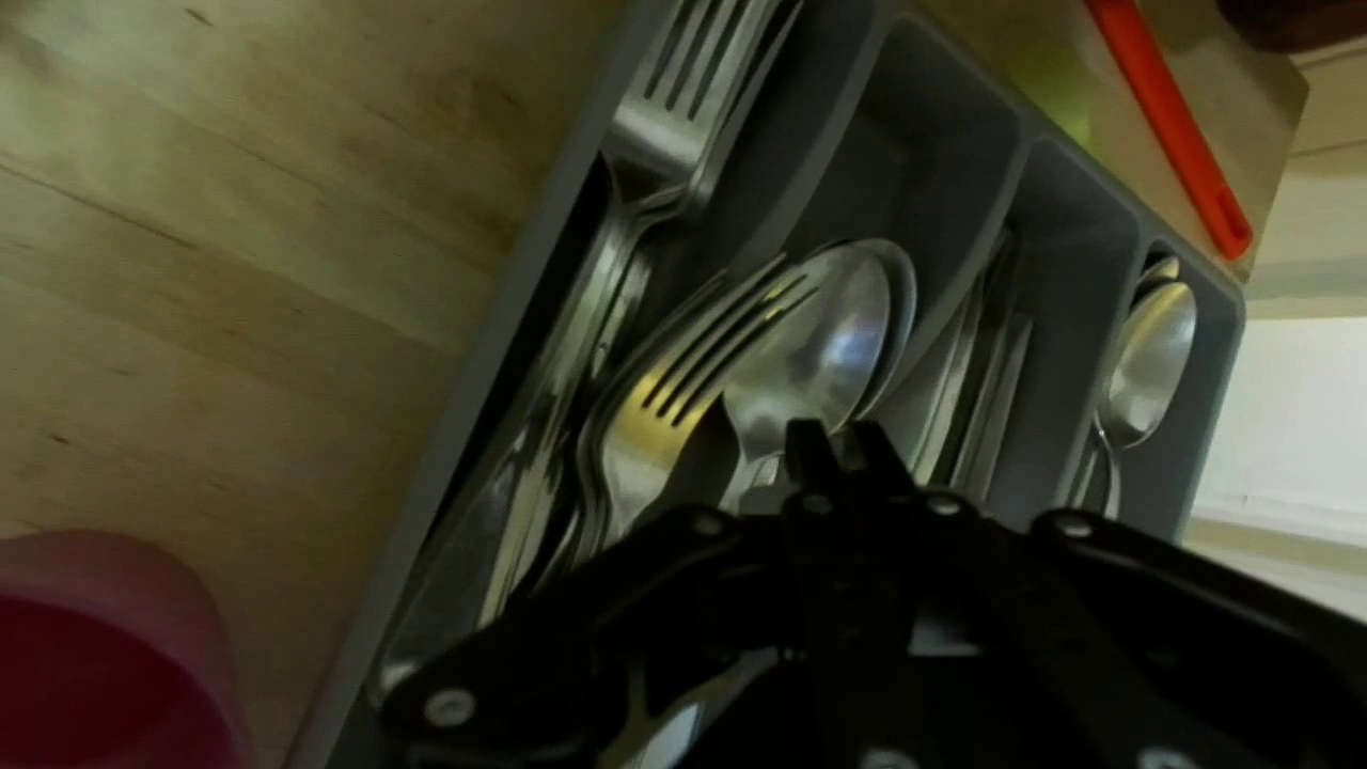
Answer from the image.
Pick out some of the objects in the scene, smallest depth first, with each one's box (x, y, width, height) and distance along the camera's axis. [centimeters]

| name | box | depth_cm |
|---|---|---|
| silver fork | [603, 0, 177, 210] | 19.7 |
| silver fork | [585, 257, 233, 292] | 20.3 |
| silver spoon | [720, 244, 172, 268] | 22.2 |
| silver spoon | [845, 238, 72, 180] | 23.0 |
| gray cutlery tray | [288, 0, 956, 769] | 25.7 |
| silver knife | [961, 312, 73, 191] | 26.4 |
| silver spoon | [1134, 255, 46, 47] | 27.4 |
| silver spoon | [1094, 282, 103, 237] | 27.5 |
| red utensil handle | [1086, 0, 167, 261] | 35.4 |

